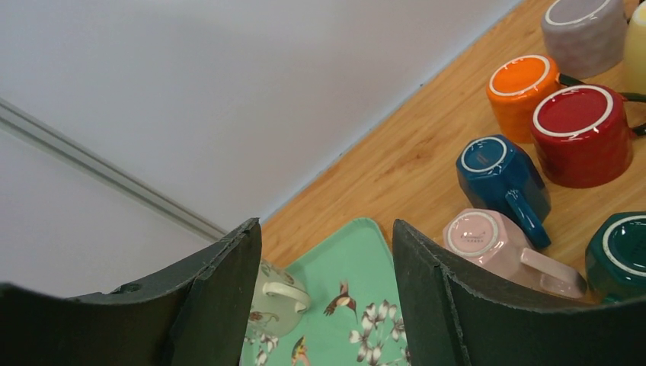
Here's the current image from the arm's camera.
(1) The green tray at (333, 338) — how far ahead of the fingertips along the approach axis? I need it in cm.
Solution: 4.6 cm
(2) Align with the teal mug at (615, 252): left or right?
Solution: Right
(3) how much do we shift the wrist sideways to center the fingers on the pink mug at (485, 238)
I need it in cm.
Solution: 14.6 cm to the right
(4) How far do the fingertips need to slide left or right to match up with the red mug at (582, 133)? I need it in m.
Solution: 0.253 m to the right
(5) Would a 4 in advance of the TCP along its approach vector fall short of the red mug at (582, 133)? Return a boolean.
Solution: True
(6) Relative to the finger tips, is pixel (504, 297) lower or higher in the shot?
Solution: Lower
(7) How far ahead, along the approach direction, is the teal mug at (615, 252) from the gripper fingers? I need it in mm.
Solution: 31 mm
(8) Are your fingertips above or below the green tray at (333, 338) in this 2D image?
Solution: Above
